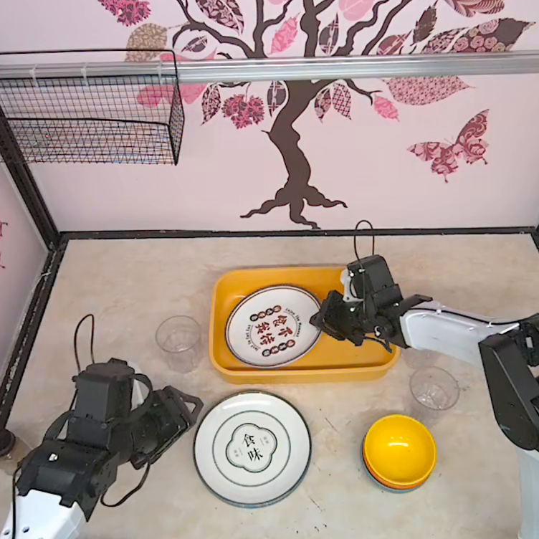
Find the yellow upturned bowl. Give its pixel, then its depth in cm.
(399, 453), 87.3 cm
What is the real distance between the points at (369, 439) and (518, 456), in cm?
28.1
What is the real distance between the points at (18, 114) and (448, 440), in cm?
98.1
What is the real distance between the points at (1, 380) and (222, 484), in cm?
53.0
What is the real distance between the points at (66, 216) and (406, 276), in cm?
83.6
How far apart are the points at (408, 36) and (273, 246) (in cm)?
52.1
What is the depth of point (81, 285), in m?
1.161
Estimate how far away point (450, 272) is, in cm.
116.8
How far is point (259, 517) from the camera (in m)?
0.841
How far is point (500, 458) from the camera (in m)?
0.894
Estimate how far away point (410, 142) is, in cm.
110.7
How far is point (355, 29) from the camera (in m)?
0.914
